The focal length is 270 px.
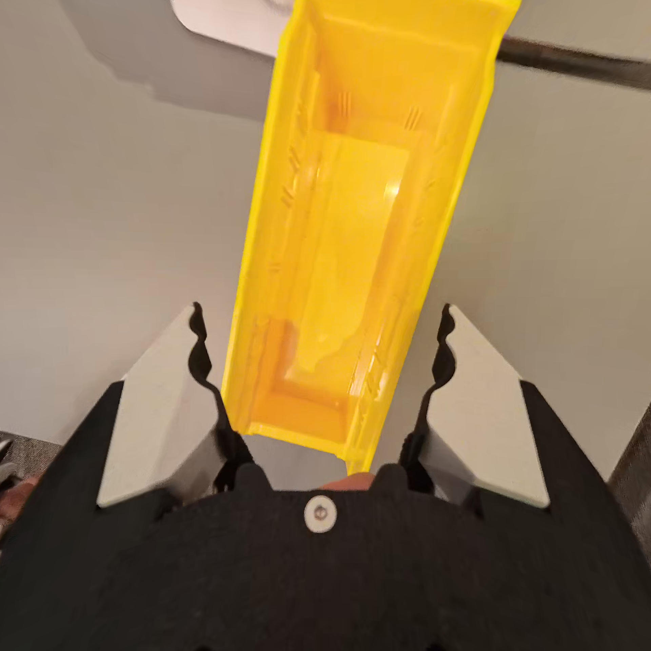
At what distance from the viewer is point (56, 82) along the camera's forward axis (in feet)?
1.011

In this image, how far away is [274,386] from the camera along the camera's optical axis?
0.286m

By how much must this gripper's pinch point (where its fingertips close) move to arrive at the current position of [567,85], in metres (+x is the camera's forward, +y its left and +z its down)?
(0.123, -0.244, -0.226)

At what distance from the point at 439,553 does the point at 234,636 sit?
0.106ft

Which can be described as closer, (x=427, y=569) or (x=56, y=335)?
(x=427, y=569)

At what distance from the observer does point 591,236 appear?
0.303 metres

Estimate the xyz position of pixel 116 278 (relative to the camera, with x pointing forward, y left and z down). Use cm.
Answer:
(35.2, 27.0, -6.1)

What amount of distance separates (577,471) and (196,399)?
94 mm

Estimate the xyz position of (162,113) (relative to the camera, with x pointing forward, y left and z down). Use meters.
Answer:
(0.308, 0.183, -0.238)

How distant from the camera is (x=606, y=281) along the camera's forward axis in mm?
311

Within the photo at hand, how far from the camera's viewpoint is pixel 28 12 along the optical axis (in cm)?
29.5

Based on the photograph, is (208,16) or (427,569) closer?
(427,569)

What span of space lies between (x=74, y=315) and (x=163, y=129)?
265 millimetres

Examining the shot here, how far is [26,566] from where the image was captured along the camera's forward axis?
47 mm

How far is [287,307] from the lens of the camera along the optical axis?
266 millimetres

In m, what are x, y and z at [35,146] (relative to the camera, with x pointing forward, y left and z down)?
(0.324, 0.344, -0.212)

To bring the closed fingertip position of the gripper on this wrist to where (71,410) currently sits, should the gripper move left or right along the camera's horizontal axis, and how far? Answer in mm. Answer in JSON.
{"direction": "left", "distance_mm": 372}

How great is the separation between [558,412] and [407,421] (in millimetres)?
189

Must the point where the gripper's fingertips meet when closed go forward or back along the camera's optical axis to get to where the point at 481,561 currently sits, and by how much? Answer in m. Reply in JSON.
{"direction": "back", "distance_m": 0.108}

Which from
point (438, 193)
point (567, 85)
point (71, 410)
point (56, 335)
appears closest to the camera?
point (438, 193)

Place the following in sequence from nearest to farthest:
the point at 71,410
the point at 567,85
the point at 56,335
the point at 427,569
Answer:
the point at 427,569 < the point at 567,85 < the point at 56,335 < the point at 71,410

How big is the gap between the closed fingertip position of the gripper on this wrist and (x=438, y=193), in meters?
0.103

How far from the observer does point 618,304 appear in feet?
1.034

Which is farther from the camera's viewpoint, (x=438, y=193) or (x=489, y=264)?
(x=489, y=264)

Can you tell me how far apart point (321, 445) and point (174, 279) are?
0.272 metres

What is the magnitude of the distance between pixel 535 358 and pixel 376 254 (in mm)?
248

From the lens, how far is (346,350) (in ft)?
0.922
